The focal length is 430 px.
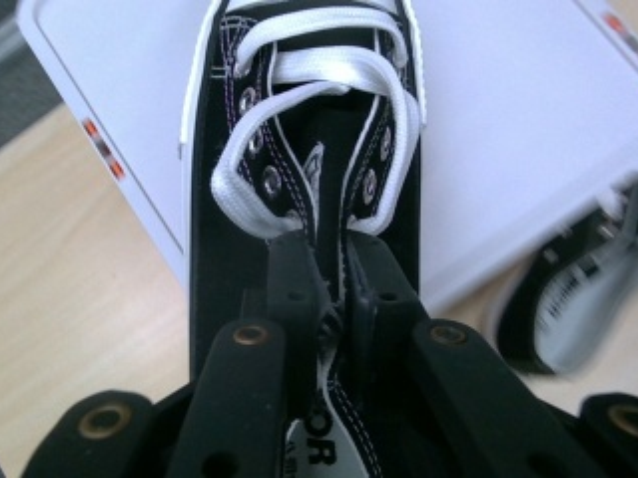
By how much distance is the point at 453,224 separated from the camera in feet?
0.68

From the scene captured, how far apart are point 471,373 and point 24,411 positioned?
43.4 centimetres

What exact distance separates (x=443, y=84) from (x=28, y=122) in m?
1.22

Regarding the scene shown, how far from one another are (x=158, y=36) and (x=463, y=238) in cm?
18.3

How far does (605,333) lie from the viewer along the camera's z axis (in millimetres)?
322

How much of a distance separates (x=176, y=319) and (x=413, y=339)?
0.33 metres

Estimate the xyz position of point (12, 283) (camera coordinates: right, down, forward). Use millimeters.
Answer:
(-281, 41, 374)

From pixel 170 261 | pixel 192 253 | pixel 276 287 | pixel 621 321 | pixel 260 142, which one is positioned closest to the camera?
pixel 276 287

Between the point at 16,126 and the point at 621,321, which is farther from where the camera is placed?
the point at 16,126

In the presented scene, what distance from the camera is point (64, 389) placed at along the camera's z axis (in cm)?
36.7

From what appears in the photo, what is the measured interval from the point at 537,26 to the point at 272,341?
0.21m

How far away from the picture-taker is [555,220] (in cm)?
20.4

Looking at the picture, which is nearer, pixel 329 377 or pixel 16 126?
pixel 329 377

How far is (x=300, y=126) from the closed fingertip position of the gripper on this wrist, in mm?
52

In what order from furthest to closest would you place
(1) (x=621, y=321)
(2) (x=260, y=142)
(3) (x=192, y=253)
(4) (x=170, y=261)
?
(1) (x=621, y=321) > (4) (x=170, y=261) > (3) (x=192, y=253) > (2) (x=260, y=142)

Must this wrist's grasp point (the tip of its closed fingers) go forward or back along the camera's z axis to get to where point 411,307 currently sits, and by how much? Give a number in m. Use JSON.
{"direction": "back", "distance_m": 0.030}

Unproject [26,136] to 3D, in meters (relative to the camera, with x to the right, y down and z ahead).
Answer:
(-0.277, -0.097, 0.386)

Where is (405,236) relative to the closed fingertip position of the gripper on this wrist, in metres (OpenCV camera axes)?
(0.032, -0.009, 0.051)

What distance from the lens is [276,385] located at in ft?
0.21

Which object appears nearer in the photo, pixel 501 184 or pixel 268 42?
pixel 268 42

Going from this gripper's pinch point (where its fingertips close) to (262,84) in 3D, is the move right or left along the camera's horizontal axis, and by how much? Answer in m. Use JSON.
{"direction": "left", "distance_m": 0.019}

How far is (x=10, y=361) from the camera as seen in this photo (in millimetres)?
368

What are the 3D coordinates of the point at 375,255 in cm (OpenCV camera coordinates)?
(1.3, 0.4, 10.6)

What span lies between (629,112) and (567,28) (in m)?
0.05

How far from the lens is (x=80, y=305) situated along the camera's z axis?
1.222 ft

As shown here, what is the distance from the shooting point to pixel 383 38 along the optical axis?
0.497ft

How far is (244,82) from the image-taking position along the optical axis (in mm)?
147
